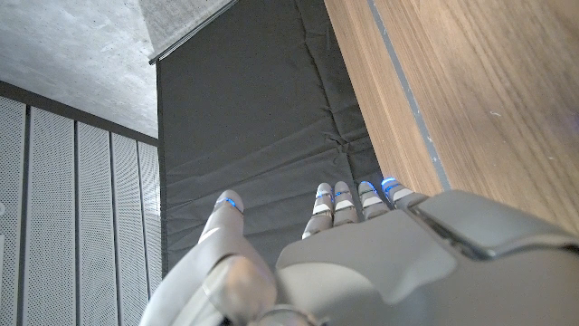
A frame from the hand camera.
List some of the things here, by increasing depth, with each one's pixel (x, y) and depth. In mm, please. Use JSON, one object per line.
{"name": "brown wooden panel", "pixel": [400, 149], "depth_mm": 340}
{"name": "black fabric backdrop", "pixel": [261, 104], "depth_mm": 769}
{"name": "white perforated panel", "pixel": [98, 287], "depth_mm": 1148}
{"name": "white perforated panel", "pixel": [132, 273], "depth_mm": 1333}
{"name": "white perforated panel", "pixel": [148, 158], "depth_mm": 1675}

